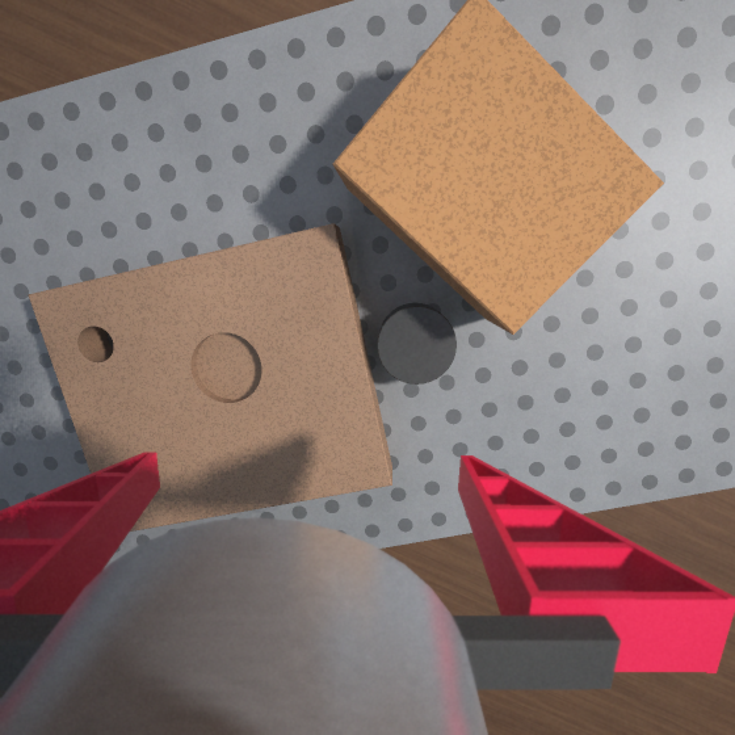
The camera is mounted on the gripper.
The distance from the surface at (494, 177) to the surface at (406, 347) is 7.4 cm.
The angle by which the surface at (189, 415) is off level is 0 degrees.
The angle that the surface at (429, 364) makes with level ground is 0 degrees.
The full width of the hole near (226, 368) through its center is 3.1 cm.
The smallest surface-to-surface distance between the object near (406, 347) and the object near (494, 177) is 1.2 cm.
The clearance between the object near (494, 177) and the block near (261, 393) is 1.4 cm.
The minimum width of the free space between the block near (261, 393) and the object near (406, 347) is 0.6 cm.
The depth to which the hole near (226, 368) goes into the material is 0.6 cm.
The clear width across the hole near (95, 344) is 1.6 cm.
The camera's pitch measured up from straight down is 12 degrees.
